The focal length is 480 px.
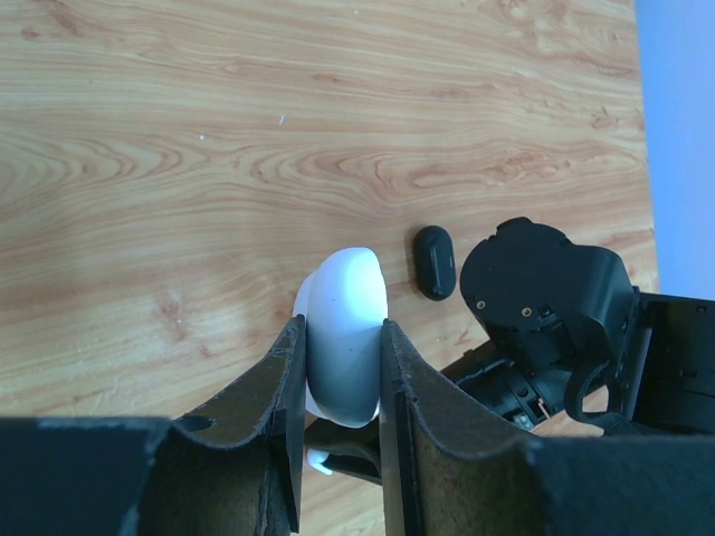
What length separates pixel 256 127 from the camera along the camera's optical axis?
33.9 centimetres

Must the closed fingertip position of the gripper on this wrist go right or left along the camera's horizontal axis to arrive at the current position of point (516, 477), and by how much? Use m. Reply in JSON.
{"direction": "right", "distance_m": 0.017}

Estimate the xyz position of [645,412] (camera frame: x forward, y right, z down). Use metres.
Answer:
(0.237, 0.141, 0.071)

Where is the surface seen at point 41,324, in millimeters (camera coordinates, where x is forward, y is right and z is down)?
(255, -170, 30)

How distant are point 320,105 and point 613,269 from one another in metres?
0.25

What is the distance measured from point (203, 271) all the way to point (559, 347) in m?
0.21

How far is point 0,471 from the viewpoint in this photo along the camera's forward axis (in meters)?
0.03

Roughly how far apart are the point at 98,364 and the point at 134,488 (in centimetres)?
27.7

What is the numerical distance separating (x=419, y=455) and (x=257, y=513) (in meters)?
0.03

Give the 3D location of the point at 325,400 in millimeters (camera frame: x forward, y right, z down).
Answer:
(130, -9, 36)

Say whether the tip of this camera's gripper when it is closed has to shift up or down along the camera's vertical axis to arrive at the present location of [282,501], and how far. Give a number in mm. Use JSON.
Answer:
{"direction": "down", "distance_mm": 23}

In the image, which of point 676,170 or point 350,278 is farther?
point 676,170

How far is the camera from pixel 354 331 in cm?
13.1

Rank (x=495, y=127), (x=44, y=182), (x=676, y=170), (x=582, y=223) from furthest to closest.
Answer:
1. (x=676, y=170)
2. (x=582, y=223)
3. (x=495, y=127)
4. (x=44, y=182)

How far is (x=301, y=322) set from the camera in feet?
0.47

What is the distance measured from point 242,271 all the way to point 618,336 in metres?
0.23

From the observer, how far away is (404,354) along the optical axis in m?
0.12

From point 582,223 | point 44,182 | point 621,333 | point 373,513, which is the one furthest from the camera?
point 582,223

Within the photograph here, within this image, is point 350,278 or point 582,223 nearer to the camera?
point 350,278

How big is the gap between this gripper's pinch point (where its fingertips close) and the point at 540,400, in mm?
168

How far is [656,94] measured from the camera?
780mm

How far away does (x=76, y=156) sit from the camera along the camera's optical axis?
10.53 inches

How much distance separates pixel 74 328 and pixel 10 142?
10.4cm

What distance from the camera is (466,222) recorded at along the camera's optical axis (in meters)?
0.48

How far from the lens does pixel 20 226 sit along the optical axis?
250 mm

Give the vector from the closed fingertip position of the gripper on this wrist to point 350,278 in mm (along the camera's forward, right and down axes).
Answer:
(-13, 2, -16)

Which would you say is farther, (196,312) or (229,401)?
(196,312)
